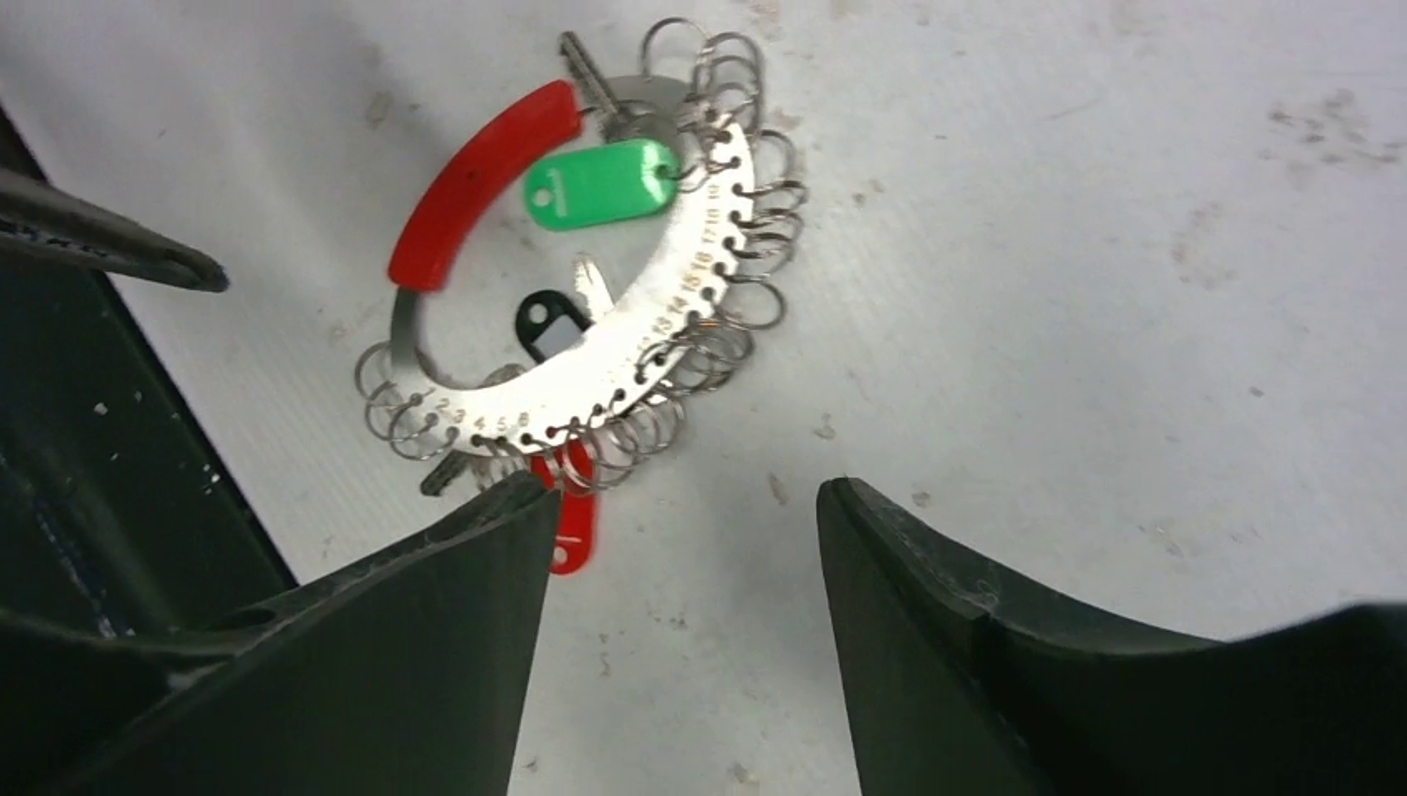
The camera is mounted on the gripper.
The maximum extent of the green key at (608, 183) is roughly 4.8 centimetres.
